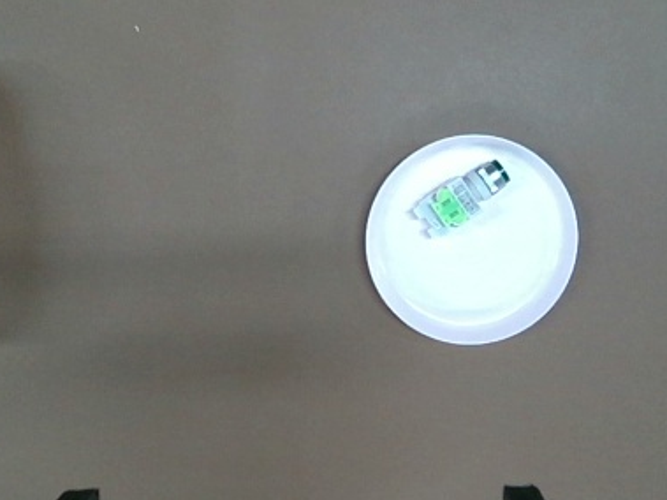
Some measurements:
Looking at the round white plate at [474, 284], how wide is it, in millimetres? No need to be exact. Tell me briefly.
183 mm

Along the viewing direction, how far away is the round white plate at [474, 284], in millimetres? No need to be exact. Tell me briefly.
Estimated at 611 mm.

